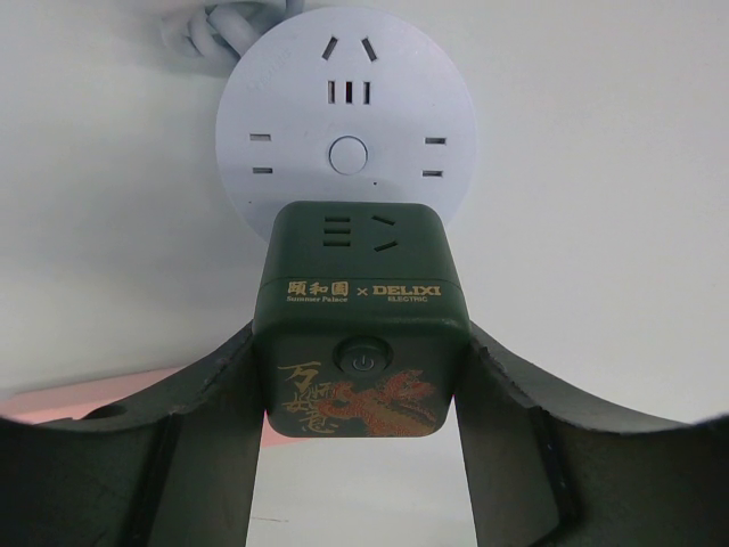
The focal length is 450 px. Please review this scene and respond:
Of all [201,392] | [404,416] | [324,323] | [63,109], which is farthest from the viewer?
[63,109]

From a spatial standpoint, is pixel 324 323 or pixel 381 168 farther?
pixel 381 168

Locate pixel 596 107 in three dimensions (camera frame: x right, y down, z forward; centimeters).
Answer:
(9.8, -6.8, 18.7)

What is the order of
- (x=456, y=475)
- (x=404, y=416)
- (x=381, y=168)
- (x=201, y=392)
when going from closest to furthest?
(x=201, y=392) → (x=404, y=416) → (x=381, y=168) → (x=456, y=475)

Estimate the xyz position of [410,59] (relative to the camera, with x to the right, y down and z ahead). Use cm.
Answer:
(1.6, -7.3, 15.6)

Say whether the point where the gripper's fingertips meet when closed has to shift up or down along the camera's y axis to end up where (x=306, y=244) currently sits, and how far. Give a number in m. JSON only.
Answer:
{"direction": "up", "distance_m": 0.025}

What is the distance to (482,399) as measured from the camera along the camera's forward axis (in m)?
0.110

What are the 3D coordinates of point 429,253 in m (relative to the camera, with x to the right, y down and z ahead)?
(0.019, -0.005, 0.129)

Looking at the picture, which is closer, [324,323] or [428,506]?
[324,323]

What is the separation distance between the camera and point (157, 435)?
67 millimetres

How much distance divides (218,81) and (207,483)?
0.160 metres

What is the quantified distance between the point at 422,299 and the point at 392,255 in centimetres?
1.9

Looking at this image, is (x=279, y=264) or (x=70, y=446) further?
(x=279, y=264)

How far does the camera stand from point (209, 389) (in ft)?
0.290

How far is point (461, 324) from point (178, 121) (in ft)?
0.507

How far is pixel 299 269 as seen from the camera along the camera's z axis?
0.398 feet

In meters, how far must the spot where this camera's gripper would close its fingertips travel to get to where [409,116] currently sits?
0.077

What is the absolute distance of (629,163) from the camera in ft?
0.645

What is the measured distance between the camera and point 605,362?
24.0 centimetres

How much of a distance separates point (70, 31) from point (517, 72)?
18.3 centimetres

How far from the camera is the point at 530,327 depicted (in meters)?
0.232

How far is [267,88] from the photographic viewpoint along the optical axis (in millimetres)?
158

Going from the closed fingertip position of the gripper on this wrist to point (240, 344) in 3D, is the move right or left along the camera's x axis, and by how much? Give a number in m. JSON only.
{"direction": "left", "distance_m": 0.031}

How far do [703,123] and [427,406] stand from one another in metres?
0.175

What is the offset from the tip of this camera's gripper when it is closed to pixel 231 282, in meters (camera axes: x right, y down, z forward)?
(-0.066, -0.011, 0.075)

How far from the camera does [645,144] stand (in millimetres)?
193

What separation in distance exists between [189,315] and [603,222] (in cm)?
21.1
